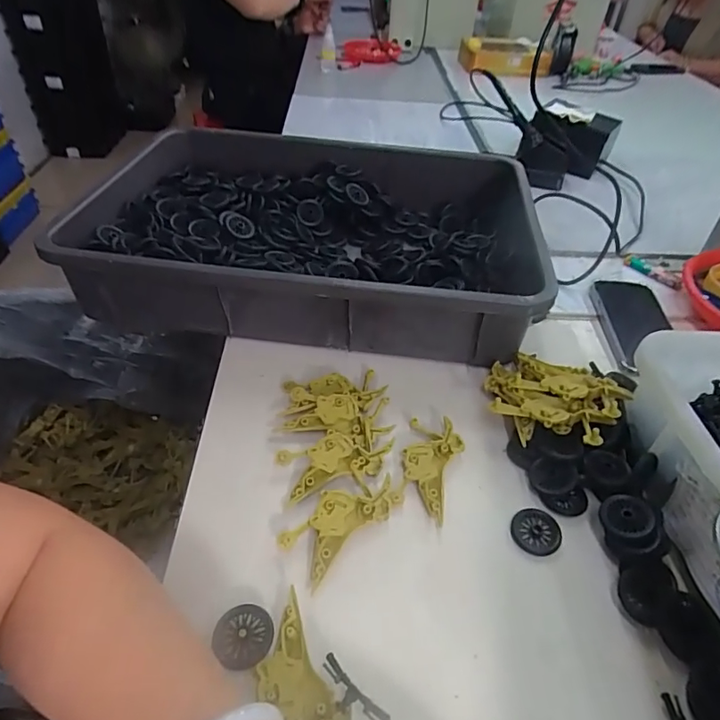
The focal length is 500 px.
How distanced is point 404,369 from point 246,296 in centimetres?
17.6

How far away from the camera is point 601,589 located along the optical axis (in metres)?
0.364

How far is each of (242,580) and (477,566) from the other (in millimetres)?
172

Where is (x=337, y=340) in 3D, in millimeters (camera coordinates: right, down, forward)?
(-24, -20, 520)

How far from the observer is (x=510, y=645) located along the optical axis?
33.8cm

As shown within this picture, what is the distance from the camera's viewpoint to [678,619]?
336 millimetres

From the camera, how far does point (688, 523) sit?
1.206 ft

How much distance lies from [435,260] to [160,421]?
54.4 centimetres

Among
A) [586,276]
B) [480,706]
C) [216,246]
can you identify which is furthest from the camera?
[586,276]

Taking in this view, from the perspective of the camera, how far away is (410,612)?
346mm

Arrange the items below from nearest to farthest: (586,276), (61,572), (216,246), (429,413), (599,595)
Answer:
(61,572)
(599,595)
(429,413)
(216,246)
(586,276)

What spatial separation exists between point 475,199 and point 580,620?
1.825 ft

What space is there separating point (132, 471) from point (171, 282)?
458 mm

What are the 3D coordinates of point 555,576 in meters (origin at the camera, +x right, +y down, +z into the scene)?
(0.145, 0.161, 0.372)

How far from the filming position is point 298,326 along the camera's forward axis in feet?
1.677

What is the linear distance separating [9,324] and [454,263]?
0.612 metres

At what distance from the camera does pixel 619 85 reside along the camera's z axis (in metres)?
1.264

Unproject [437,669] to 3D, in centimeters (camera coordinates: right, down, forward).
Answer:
(5.0, 19.9, 32.2)

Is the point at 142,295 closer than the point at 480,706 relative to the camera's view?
No

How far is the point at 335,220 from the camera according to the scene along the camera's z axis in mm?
674

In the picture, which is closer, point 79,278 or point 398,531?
point 398,531

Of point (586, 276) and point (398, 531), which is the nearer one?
point (398, 531)

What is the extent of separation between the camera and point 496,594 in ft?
1.184
